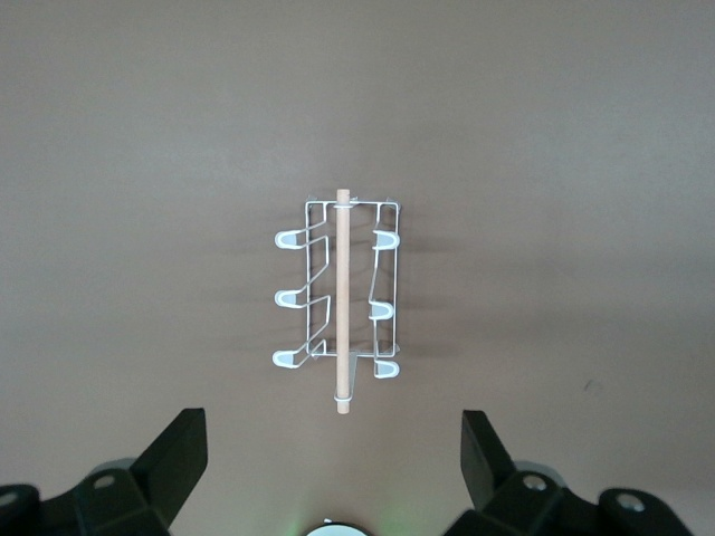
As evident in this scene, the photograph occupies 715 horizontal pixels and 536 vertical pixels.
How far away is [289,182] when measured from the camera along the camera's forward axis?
0.625 meters

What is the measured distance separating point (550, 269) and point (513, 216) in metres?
0.097

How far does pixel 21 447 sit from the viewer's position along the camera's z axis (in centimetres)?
71.1

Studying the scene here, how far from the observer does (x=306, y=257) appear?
0.640m

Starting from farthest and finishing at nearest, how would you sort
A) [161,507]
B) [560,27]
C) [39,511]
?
[560,27]
[161,507]
[39,511]

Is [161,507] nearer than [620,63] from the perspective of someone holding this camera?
Yes

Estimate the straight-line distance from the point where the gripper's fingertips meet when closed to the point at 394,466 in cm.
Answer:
58.5

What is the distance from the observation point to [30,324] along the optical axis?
676 millimetres

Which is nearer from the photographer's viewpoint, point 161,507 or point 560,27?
point 161,507

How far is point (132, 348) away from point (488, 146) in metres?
0.619

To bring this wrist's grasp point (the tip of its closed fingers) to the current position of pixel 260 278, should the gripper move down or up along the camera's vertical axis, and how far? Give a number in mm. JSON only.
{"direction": "up", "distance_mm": 54}

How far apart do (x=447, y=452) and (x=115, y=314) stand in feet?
1.848

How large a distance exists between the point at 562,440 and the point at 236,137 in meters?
0.675

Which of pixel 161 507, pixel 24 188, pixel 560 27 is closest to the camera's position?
pixel 161 507

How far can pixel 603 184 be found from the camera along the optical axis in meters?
0.608

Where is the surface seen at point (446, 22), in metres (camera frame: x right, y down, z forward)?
(0.116, -0.339, 0.582)

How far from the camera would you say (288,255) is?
642 millimetres

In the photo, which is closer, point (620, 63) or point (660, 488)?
point (620, 63)

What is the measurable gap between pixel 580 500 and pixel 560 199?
0.576 metres

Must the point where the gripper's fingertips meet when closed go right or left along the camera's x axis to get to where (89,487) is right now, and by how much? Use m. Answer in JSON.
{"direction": "left", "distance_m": 0.053}

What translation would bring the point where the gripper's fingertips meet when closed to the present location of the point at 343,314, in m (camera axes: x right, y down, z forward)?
(-0.009, -0.017, 0.307)

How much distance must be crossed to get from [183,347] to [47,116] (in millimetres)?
391

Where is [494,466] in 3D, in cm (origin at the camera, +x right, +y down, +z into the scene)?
(3.6, 5.2, 11.7)

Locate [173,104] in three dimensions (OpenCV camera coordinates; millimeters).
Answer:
(-268, -241, 614)

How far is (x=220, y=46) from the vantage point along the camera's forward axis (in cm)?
59.9

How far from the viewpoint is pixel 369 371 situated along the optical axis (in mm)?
666

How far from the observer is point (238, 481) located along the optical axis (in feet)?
2.318
